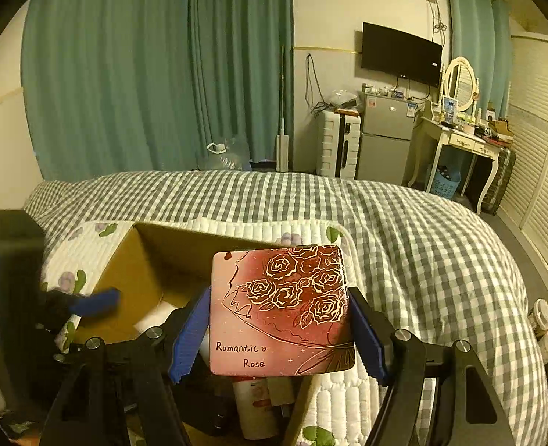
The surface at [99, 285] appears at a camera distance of 0.18 meters.
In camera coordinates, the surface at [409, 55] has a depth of 1.22 meters.
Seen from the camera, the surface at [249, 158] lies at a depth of 1.97 meters.
